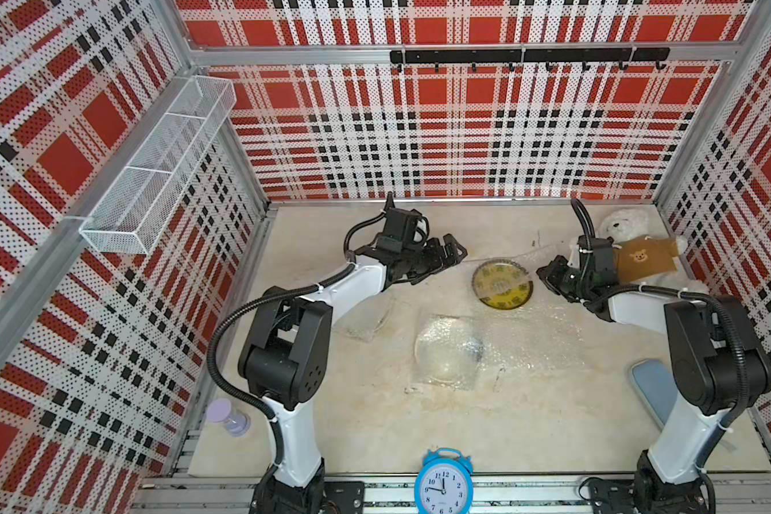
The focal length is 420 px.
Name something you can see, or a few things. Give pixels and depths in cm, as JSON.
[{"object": "blue alarm clock", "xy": [444, 480], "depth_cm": 75.0}, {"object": "black hook rail", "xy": [547, 57], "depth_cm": 90.4}, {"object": "white wire mesh basket", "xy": [130, 218], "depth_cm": 69.4}]
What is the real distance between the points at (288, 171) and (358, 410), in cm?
69.2
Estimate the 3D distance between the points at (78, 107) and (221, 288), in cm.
51.1
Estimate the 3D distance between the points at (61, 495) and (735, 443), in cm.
113.8
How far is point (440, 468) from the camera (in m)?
0.76
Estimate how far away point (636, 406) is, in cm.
86.4
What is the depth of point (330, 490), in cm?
75.6
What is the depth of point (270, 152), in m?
1.14
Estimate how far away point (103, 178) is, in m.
0.68
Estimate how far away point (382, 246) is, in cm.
77.4
